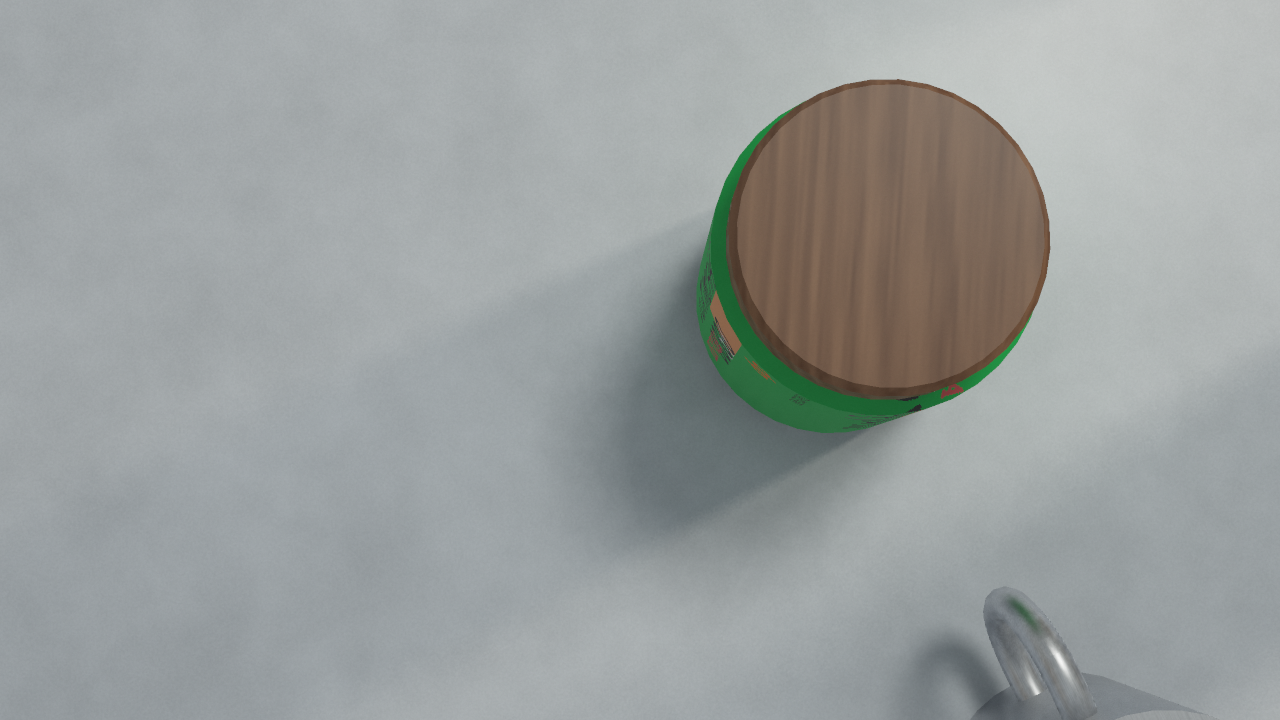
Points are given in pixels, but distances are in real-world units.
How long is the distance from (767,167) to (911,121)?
0.125ft

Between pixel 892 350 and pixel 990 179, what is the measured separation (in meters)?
0.050

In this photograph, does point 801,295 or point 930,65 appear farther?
point 930,65

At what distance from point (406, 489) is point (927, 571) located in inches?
6.74

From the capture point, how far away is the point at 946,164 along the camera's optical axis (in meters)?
0.359

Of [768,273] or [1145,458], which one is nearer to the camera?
[768,273]

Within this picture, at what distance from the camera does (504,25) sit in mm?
485

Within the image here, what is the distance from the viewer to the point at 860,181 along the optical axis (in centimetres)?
35.9

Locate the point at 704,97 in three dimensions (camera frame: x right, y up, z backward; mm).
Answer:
(22, 88, -482)

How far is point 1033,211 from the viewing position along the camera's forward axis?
35.8cm

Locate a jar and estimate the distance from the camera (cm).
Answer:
(871, 256), 35.7 cm

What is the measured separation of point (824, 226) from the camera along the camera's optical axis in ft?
1.172

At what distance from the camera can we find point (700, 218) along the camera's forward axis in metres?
0.478

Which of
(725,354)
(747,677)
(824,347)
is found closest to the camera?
(824,347)

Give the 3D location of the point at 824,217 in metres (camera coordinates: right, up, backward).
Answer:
(0.046, 0.035, -0.358)

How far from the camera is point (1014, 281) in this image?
1.168 ft

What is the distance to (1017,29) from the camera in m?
0.485

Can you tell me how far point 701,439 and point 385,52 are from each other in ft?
0.549
